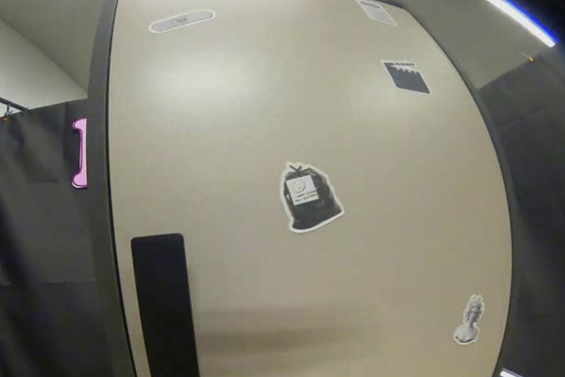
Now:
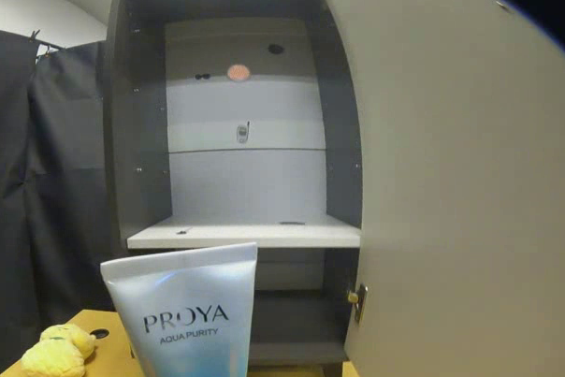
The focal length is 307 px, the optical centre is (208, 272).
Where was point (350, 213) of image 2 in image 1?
hidden
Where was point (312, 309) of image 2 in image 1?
out of view
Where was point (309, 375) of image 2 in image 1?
out of view
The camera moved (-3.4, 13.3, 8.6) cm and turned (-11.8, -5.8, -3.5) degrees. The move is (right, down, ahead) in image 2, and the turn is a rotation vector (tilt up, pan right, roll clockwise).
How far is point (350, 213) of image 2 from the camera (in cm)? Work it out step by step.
Match in image 1: hidden, so can't triangulate
Estimated depth ~ 46.6 cm
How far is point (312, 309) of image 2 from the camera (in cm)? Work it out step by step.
Match in image 1: out of view, so can't triangulate
Estimated depth ~ 55.9 cm
